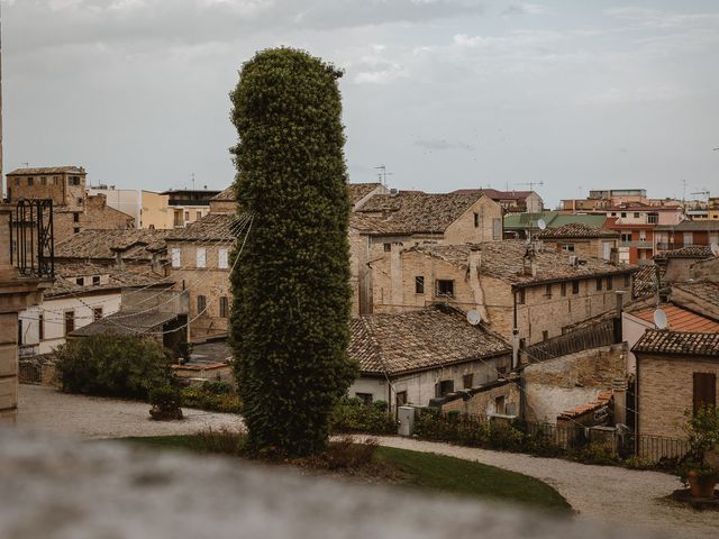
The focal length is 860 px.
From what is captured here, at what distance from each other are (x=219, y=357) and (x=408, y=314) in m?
9.67

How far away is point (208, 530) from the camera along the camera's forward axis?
189 cm

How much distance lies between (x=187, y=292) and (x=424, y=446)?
2657cm

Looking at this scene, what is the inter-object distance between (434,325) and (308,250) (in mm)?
15778

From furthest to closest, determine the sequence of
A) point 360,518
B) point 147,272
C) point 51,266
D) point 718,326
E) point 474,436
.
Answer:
point 147,272 > point 718,326 > point 474,436 > point 51,266 > point 360,518

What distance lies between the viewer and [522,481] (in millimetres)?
19359

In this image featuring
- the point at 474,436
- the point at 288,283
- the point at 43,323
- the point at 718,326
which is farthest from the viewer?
the point at 43,323

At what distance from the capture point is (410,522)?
195 centimetres

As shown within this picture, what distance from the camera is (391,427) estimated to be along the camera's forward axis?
81.0 feet

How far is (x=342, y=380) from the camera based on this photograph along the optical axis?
60.0ft

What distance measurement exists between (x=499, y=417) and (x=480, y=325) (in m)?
10.2

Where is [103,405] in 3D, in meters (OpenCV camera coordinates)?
(-8.38, 4.47, 28.03)

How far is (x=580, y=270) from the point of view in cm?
4134

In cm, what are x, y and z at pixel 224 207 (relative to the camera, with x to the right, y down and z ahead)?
(-981, -452, 6200)

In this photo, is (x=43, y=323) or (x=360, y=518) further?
(x=43, y=323)

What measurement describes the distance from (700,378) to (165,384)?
1682 cm

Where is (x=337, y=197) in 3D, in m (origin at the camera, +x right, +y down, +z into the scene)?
(-0.47, -1.55, 18.30)

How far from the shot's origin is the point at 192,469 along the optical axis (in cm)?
224

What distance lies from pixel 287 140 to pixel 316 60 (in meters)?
2.02

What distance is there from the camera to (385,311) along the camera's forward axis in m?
38.6

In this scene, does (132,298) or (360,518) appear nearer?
(360,518)

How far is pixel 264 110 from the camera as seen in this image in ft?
58.9

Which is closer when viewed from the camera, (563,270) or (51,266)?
(51,266)
